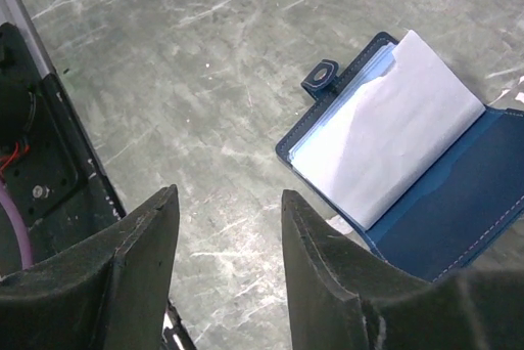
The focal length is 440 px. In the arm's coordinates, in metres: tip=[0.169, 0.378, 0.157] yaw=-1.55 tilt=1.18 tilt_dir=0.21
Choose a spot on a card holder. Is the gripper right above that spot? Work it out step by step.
Card holder: pixel (521, 147)
Spot straight below the gripper: (333, 228)
Offset right in the picture: about 0.105 m
Offset up in the picture: about 0.037 m
Picture right, in the arm's axes = (cos(yaw), sin(yaw)) = (cos(-1.55), sin(-1.55)) = (0.021, -1.000)
Picture up, in the arm's axes = (-sin(yaw), cos(yaw)) = (1.000, 0.021)
Move = offset right * picture right + offset up * picture up = 0.105 * (0.021, -1.000) + 0.037 * (1.000, 0.021) = (0.039, -0.104) m
Target = tip + move = (0.169, 0.378) + (0.039, -0.104) = (0.208, 0.274) m
Length of the move = sqrt(0.039^2 + (-0.104)^2) = 0.111 m
Lined up (within 0.02 m)? 0.111 >= 0.02, so no
